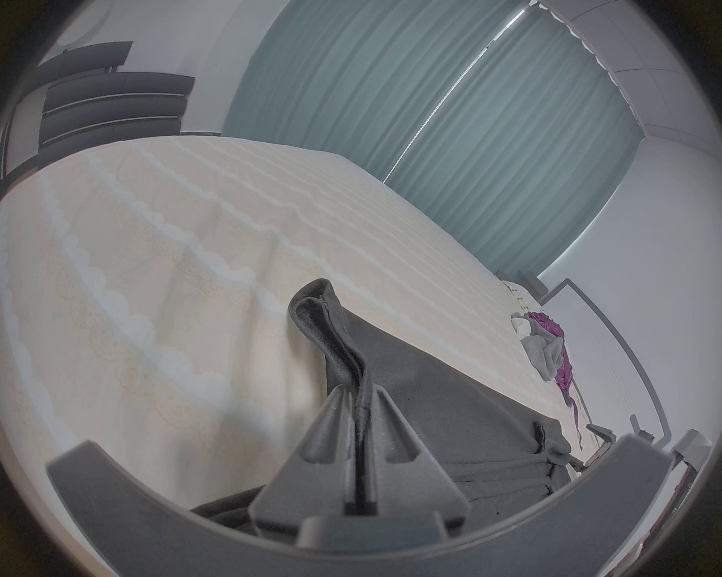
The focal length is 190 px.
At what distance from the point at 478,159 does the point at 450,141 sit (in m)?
0.25

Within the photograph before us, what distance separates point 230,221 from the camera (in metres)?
0.17

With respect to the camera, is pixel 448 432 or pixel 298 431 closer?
pixel 298 431

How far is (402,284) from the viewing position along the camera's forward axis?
291 mm

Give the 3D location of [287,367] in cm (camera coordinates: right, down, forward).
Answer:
(-4.7, 5.1, 11.7)

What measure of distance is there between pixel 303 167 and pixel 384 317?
459mm

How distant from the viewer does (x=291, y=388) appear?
0.11 meters

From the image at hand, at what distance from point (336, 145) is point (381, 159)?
0.37 meters

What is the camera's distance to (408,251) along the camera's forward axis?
412 millimetres

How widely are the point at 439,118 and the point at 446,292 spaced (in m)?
1.45

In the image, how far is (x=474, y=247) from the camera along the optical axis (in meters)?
1.53

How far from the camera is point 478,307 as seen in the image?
44.9 cm

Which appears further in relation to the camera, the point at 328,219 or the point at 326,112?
the point at 326,112

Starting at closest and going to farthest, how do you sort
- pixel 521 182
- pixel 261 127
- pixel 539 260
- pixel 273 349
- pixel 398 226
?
pixel 273 349 → pixel 398 226 → pixel 521 182 → pixel 261 127 → pixel 539 260

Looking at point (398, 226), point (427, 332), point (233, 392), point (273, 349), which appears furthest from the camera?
point (398, 226)

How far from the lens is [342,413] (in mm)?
68

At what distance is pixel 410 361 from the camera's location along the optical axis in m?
0.17

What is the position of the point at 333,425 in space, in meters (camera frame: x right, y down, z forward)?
(-0.010, 0.049, 0.061)

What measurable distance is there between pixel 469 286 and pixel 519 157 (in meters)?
1.42

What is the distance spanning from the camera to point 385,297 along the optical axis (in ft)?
0.78

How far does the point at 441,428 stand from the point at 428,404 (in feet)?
0.08

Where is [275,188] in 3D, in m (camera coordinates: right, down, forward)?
(-0.136, -0.162, 0.279)

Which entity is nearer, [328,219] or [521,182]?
[328,219]
